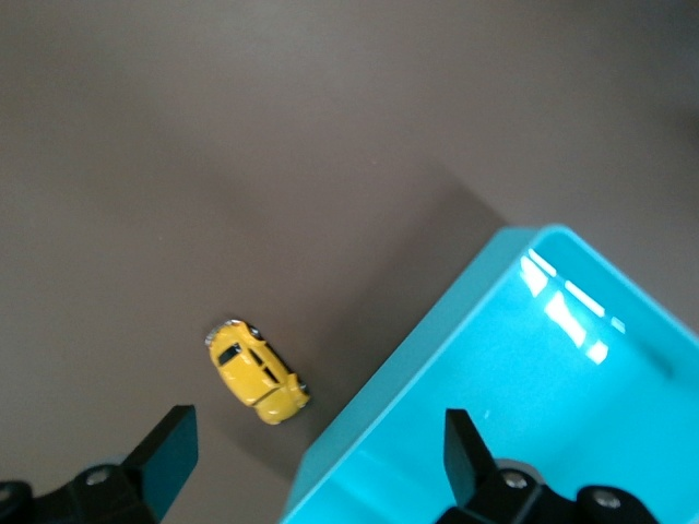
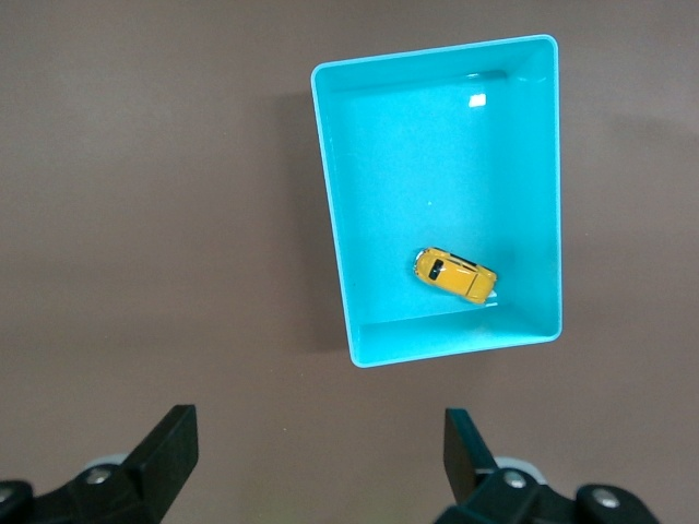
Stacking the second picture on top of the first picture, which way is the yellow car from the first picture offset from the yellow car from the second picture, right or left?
left
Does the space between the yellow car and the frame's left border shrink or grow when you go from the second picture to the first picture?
shrink
